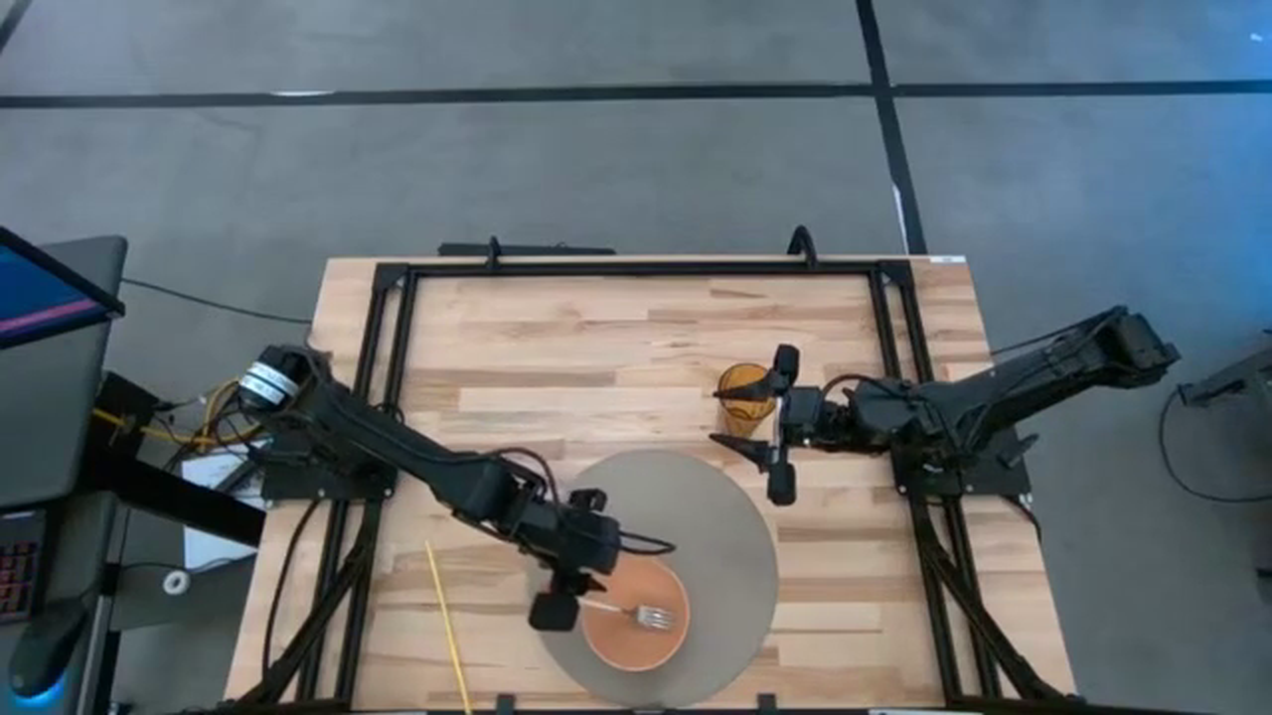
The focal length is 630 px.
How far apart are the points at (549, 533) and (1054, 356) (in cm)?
58.7
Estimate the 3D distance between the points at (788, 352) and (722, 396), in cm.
9.7
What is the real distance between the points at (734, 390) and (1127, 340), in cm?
44.6
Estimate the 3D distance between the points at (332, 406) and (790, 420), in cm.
48.0
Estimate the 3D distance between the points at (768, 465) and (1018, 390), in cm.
29.1
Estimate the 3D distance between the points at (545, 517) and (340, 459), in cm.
38.2
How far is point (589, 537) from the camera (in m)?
0.687
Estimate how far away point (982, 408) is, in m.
0.728
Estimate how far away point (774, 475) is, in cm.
72.3
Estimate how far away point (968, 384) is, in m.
0.736
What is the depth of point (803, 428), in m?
0.691
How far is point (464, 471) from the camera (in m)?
0.678
